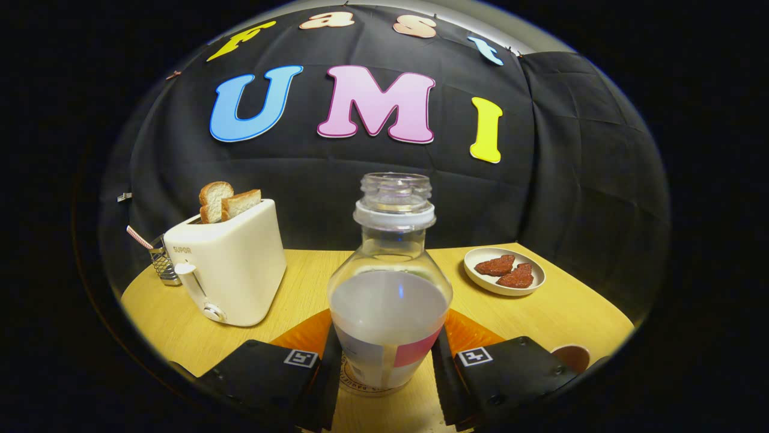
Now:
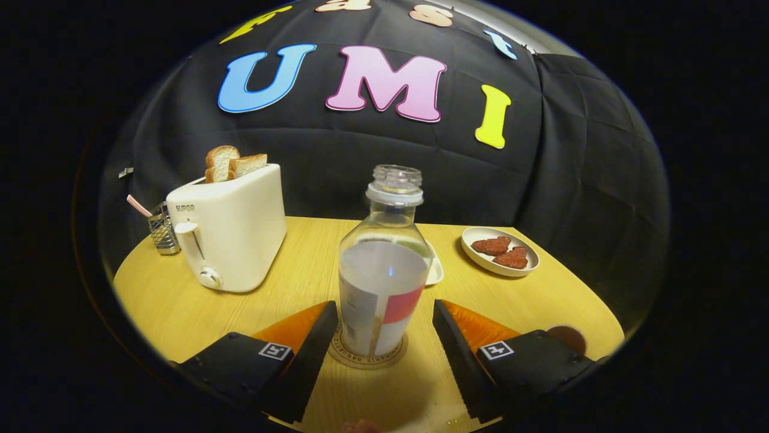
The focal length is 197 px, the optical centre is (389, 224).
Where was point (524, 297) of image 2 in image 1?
[531, 316]
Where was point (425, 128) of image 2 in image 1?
[419, 150]
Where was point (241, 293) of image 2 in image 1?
[245, 326]
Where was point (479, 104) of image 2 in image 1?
[470, 118]
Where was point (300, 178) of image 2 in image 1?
[297, 209]
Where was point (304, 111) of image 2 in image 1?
[296, 140]
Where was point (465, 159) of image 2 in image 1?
[462, 178]
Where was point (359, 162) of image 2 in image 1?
[355, 189]
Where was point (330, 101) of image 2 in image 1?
[322, 128]
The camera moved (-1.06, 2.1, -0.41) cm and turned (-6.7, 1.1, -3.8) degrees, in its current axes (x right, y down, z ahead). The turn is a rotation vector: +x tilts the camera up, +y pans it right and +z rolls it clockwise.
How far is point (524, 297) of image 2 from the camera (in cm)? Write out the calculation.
In image 1: (531, 316)
Lens distortion: too large to triangulate
Depth by eye: about 26.7 cm
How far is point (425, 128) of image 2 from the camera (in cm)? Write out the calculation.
In image 1: (419, 150)
Lens distortion: too large to triangulate
Depth by eye: about 51.9 cm
